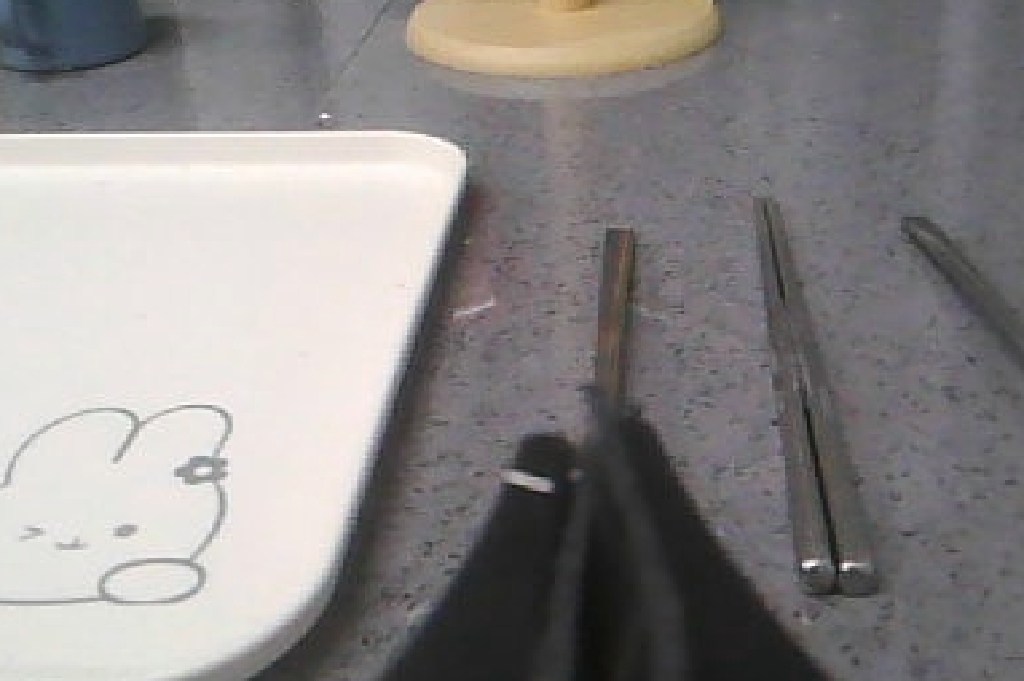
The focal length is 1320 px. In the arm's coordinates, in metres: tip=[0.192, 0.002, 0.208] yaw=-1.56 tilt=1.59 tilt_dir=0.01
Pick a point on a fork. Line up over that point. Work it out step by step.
Fork: at (612, 293)
Spot straight below the gripper: below the image
Offset right in the image ≈ 0.002 m
Offset up in the image ≈ 0.235 m
Image right, in the arm's axes = (cos(yaw), sin(yaw)) = (cos(-1.56), sin(-1.56)) = (0.011, -1.000)
Image up, in the arm's axes = (-sin(yaw), cos(yaw)) = (1.000, 0.011)
Move = offset right × image right + offset up × image up = 0.002 × (0.011, -1.000) + 0.235 × (1.000, 0.011) = (0.235, 0.001) m
New position = tip + move = (0.192, 0.002) + (0.235, 0.001) = (0.427, 0.003) m
Distance to move = √(0.235² + 0.001²) = 0.235 m
Lined up before moving (within 0.02 m)? 0.235 ≥ 0.02, so no
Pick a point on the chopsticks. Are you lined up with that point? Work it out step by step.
Chopsticks: at (805, 411)
Spot straight below the gripper: below the image
Offset right in the image ≈ 0.046 m
Offset up in the image ≈ 0.174 m
Image right, in the arm's axes = (cos(yaw), sin(yaw)) = (cos(-1.56), sin(-1.56)) = (0.011, -1.000)
Image up, in the arm's axes = (-sin(yaw), cos(yaw)) = (1.000, 0.011)
Move = offset right × image right + offset up × image up = 0.046 × (0.011, -1.000) + 0.174 × (1.000, 0.011) = (0.175, -0.044) m
New position = tip + move = (0.192, 0.002) + (0.175, -0.044) = (0.367, -0.042) m
Distance to move = √(0.175² + (-0.044)²) = 0.180 m
Lined up (within 0.02 m)? 0.180 ≥ 0.02, so no
